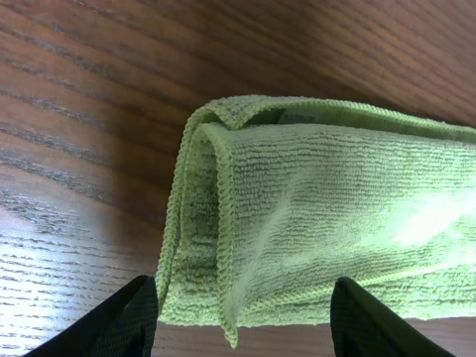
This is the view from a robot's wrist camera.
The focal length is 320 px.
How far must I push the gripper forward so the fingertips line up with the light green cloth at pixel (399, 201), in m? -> around 0.061 m
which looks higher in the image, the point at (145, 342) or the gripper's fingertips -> the gripper's fingertips
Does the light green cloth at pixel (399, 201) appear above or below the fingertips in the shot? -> above
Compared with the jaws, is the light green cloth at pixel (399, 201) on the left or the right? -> right
